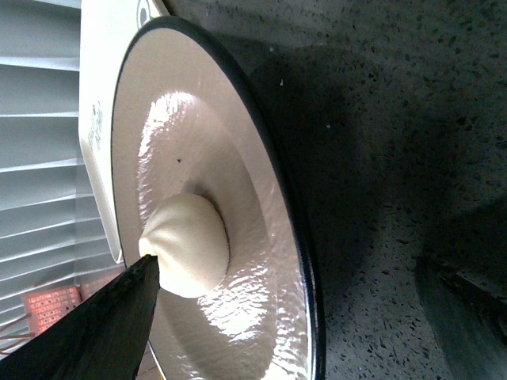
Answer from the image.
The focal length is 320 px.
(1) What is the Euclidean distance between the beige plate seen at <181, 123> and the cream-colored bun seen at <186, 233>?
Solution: Approx. 2.5 in
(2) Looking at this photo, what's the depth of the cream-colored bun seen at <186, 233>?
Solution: Approx. 6.0 in
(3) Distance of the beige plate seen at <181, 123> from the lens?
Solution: Approx. 7.0 in
